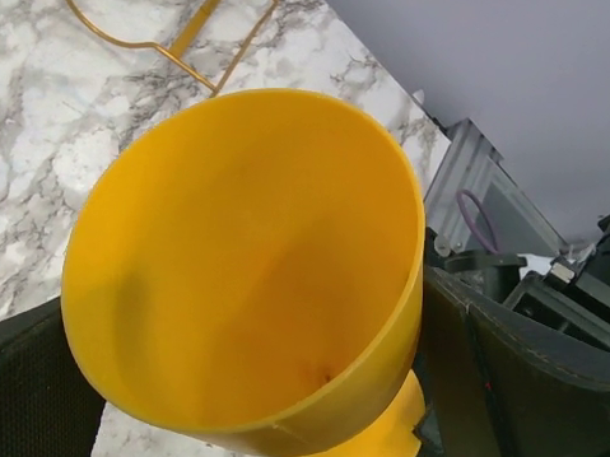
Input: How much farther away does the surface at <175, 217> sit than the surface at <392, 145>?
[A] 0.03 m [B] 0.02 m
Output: A
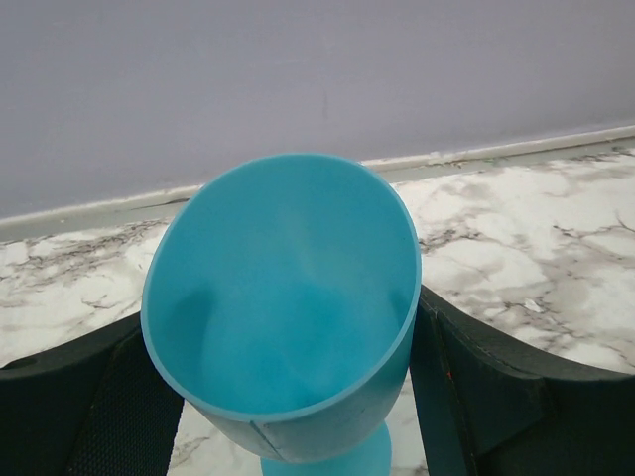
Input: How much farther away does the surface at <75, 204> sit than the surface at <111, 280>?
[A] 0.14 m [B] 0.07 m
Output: B
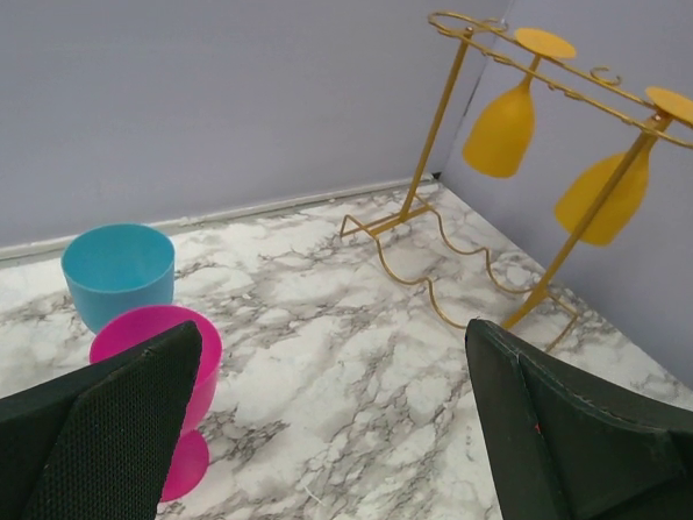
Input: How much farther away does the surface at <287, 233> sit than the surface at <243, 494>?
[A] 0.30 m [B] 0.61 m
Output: A
